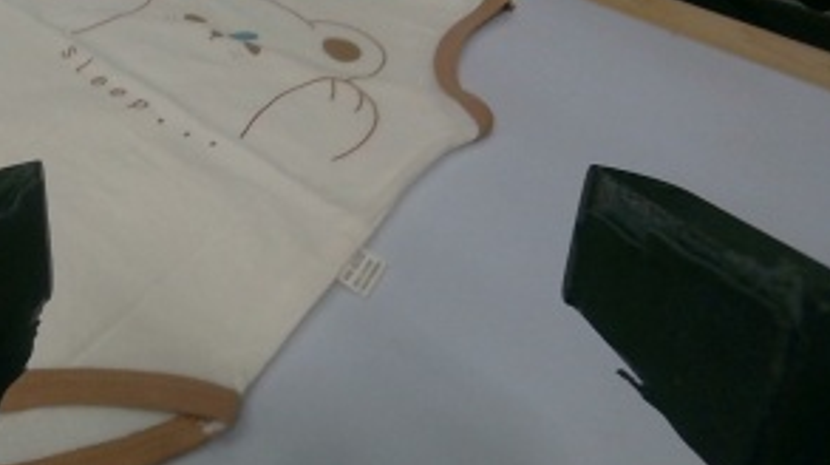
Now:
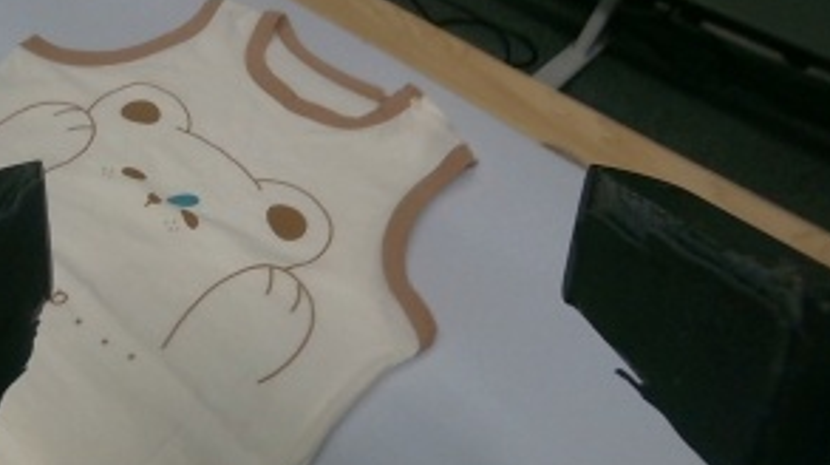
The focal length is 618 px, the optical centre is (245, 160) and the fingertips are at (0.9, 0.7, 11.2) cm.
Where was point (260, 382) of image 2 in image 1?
[335, 159]
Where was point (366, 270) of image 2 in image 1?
[422, 81]
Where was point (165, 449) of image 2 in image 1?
[254, 204]
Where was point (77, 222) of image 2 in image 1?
[148, 53]
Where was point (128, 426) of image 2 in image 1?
[219, 190]
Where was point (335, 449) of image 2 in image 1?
[412, 201]
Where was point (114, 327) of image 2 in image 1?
[194, 123]
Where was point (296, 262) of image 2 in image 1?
[355, 76]
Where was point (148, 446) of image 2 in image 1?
[239, 203]
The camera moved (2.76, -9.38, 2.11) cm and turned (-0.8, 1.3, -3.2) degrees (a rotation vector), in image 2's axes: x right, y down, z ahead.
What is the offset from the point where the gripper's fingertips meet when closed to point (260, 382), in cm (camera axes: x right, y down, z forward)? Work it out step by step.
In image 1: (335, 159)
Lens distortion: small
Without the rotation = (335, 159) rotated by (0.8, -1.3, 3.2) degrees = (321, 155)
Disparity in y = 155 - 382 = -227 px
Pixels from centre = 155 - 160 = -5 px
Depth = (focal length · move down - pixels from centre · move ahead) / disparity = (618 · (-9.38) - (-5) · 2.11) / (-227) = (-5796.84 - (-10.55)) / (-227) = -5786.29 / (-227) = 25.5 cm
Right of the camera = (x - centre x) · depth / focal length = (260 - 245) · 25.5 / 618 = 0.6 cm
Down from the camera = (y - centre y) · depth / focal length = (382 - 160) · 25.5 / 618 = 9.2 cm
From the fingertips = (right, down, depth) - fingertips = (0.6, 9.2, 25.5) - (0.9, 0.7, 11.2) = (-0.3, 8.5, 14.3) cm
Is that point where the fingertips would close? no
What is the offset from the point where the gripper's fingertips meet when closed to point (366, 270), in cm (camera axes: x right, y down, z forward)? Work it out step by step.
In image 1: (422, 81)
Lens distortion: small
Without the rotation = (422, 81) rotated by (0.8, -1.3, 3.2) degrees = (412, 82)
Disparity in y = 82 - 270 = -188 px
Pixels from centre = 82 - 160 = -78 px
Depth = (focal length · move down - pixels from centre · move ahead) / disparity = (618 · (-9.38) - (-78) · 2.11) / (-188) = (-5796.84 - (-164.58)) / (-188) = -5632.26 / (-188) = 30.0 cm
Right of the camera = (x - centre x) · depth / focal length = (366 - 245) · 30.0 / 618 = 5.9 cm
Down from the camera = (y - centre y) · depth / focal length = (270 - 160) · 30.0 / 618 = 5.3 cm
From the fingertips = (right, down, depth) - fingertips = (5.9, 5.3, 30.0) - (0.9, 0.7, 11.2) = (5.0, 4.6, 18.8) cm
Is that point where the fingertips would close? no
